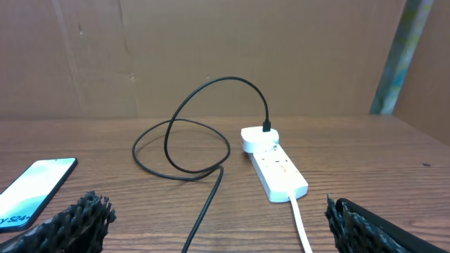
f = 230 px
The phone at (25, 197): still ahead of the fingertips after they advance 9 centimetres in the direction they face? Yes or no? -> yes
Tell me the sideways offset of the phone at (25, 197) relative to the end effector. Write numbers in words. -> left: twenty-nine centimetres
